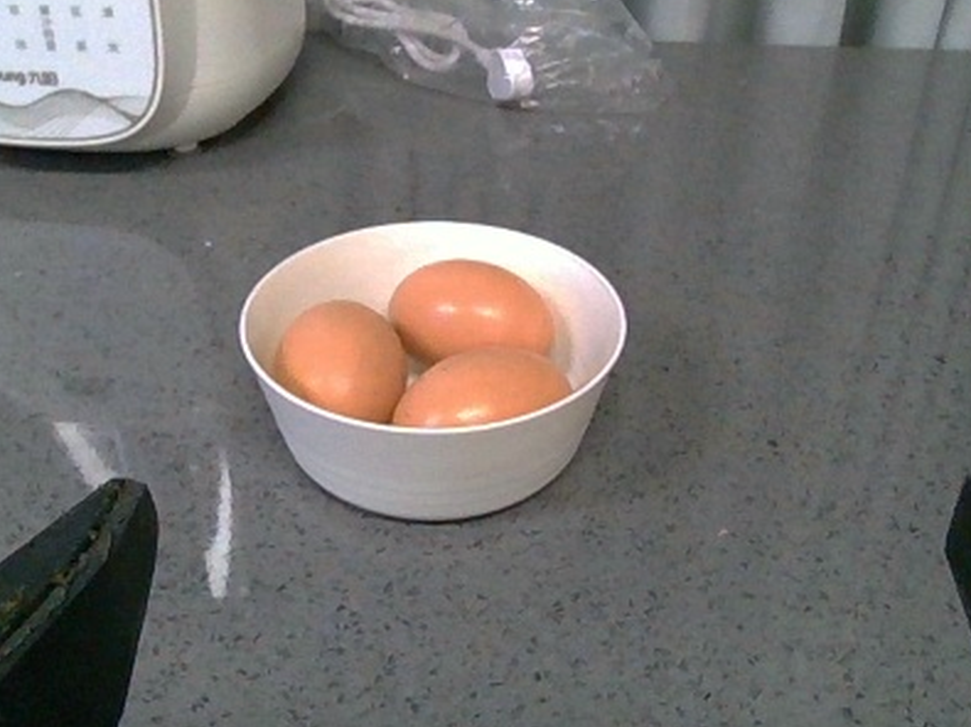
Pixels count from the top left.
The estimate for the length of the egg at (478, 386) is 0.05 m.
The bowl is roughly 0.11 m across.
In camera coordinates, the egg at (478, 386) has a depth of 0.28 m.
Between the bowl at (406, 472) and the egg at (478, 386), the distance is 0.03 m.
